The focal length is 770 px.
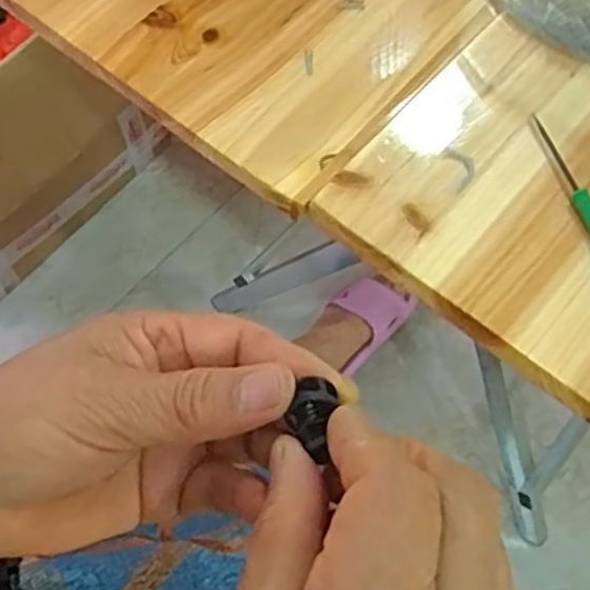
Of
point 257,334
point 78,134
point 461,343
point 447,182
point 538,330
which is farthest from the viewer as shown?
point 461,343

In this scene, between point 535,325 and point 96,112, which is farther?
point 96,112

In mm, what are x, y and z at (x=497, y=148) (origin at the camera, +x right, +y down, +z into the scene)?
(98, -71, 380)

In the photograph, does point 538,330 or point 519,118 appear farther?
point 519,118

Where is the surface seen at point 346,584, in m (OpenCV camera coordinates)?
(0.011, 0.061, 0.159)

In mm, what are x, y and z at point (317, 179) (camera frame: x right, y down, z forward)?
(11, -55, 371)

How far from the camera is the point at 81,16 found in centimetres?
41.5

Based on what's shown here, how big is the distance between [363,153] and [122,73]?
5.20 inches

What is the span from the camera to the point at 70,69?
3.157 feet

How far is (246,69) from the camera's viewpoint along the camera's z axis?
40.1 cm

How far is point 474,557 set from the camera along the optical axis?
174 mm

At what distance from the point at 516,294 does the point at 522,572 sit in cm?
82.1

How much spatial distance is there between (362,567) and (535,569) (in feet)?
3.234

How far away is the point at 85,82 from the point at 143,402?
2.813ft

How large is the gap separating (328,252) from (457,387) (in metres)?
0.415

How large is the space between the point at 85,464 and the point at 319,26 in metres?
0.281

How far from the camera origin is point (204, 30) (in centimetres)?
41.4

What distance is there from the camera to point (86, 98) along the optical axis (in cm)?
102.0

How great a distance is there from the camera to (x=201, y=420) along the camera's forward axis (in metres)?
0.225

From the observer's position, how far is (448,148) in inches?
14.95

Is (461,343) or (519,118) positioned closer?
(519,118)

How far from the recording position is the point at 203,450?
0.266 meters

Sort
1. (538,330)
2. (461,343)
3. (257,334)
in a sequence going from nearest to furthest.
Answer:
(257,334), (538,330), (461,343)
